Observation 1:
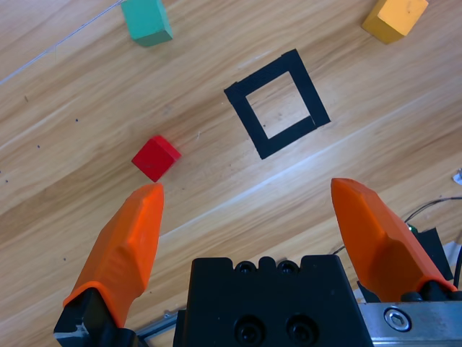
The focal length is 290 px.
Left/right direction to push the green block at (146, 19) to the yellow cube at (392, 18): right.
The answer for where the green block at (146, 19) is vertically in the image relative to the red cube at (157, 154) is up.
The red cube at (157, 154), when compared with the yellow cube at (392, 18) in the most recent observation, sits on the left.
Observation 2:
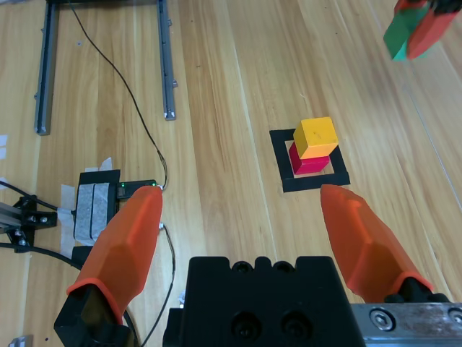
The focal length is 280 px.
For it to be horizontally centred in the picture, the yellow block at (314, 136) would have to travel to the left.
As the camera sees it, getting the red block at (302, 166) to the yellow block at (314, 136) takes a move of 0.6 cm right, 3.5 cm up and 4.0 cm back.
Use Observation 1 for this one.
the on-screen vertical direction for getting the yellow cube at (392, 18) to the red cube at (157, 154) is down
